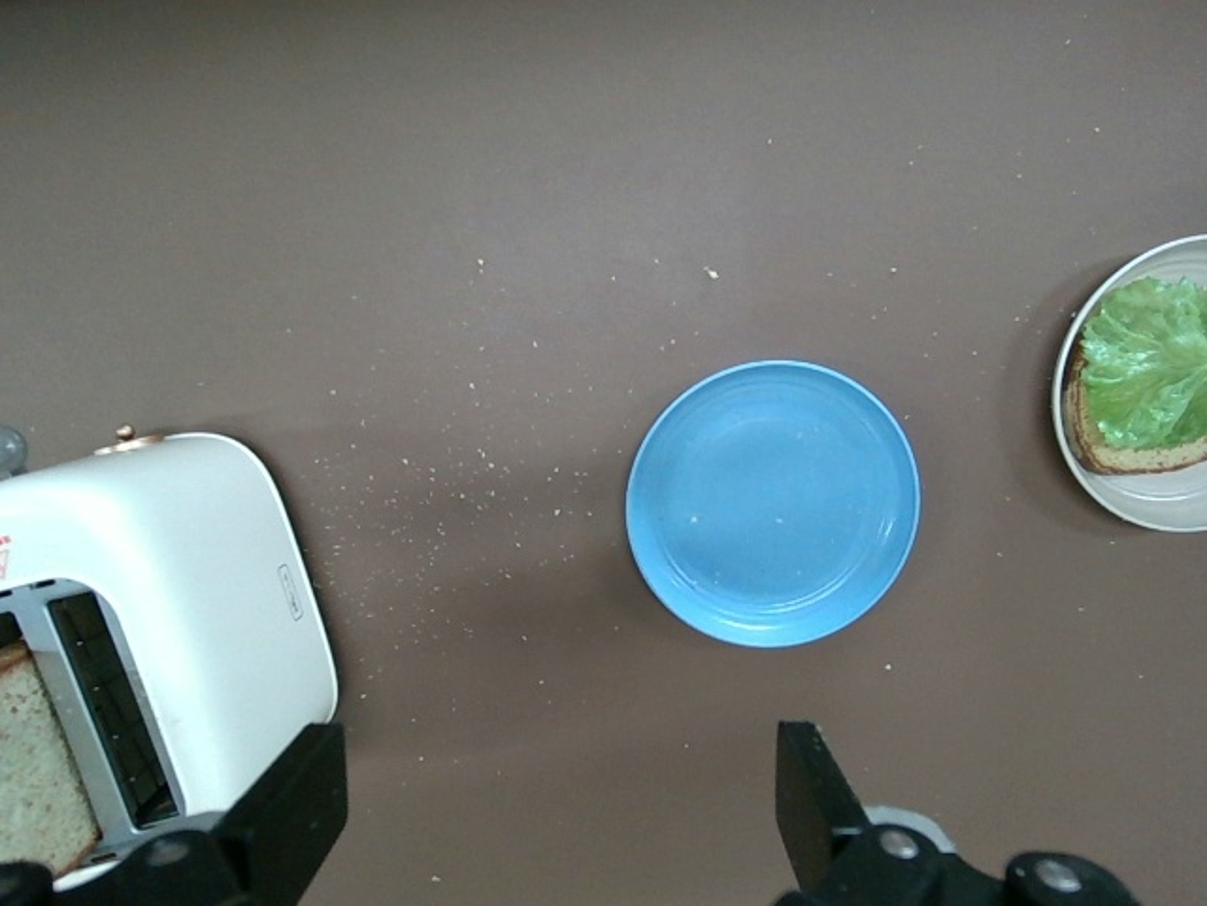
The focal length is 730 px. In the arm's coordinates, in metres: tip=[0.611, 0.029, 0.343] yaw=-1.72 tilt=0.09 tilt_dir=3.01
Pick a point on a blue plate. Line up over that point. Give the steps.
Blue plate: at (774, 504)
Where the gripper would land: (594, 460)
Offset right in the image ≈ 0.124 m
Offset up in the image ≈ -0.033 m
Image right, in the arm's axes = (cos(yaw), sin(yaw)) = (cos(-1.72), sin(-1.72)) = (-0.149, -0.989)
Image up, in the arm's axes = (-sin(yaw), cos(yaw)) = (0.989, -0.149)
Move = offset right × image right + offset up × image up = 0.124 × (-0.149, -0.989) + (-0.033) × (0.989, -0.149) = (-0.051, -0.118) m
Goal = tip + move = (0.611, 0.029) + (-0.051, -0.118) = (0.560, -0.089) m
Length of the move = √((-0.051)² + (-0.118)²) = 0.129 m
Lined up already (within 0.02 m)? 0.129 ≥ 0.02, so no
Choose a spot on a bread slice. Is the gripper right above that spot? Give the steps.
Bread slice: at (48, 825)
Where the gripper would land: (594, 460)
Offset right in the image ≈ -0.264 m
Offset up in the image ≈ -0.143 m
Image right, in the arm's axes = (cos(yaw), sin(yaw)) = (cos(-1.72), sin(-1.72)) = (-0.149, -0.989)
Image up, in the arm's axes = (-sin(yaw), cos(yaw)) = (0.989, -0.149)
Move = offset right × image right + offset up × image up = -0.264 × (-0.149, -0.989) + (-0.143) × (0.989, -0.149) = (-0.102, 0.282) m
Goal = tip + move = (0.611, 0.029) + (-0.102, 0.282) = (0.509, 0.311) m
Length of the move = √((-0.102)² + 0.282²) = 0.300 m
Lined up (within 0.02 m)? 0.300 ≥ 0.02, so no
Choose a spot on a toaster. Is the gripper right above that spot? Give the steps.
Toaster: at (157, 593)
Where the gripper would land: (594, 460)
Offset right in the image ≈ -0.213 m
Offset up in the image ≈ -0.035 m
Image right, in the arm's axes = (cos(yaw), sin(yaw)) = (cos(-1.72), sin(-1.72)) = (-0.149, -0.989)
Image up, in the arm's axes = (-sin(yaw), cos(yaw)) = (0.989, -0.149)
Move = offset right × image right + offset up × image up = -0.213 × (-0.149, -0.989) + (-0.035) × (0.989, -0.149) = (-0.003, 0.216) m
Goal = tip + move = (0.611, 0.029) + (-0.003, 0.216) = (0.608, 0.245) m
Length of the move = √((-0.003)² + 0.216²) = 0.216 m
Lined up (within 0.02 m)? 0.216 ≥ 0.02, so no
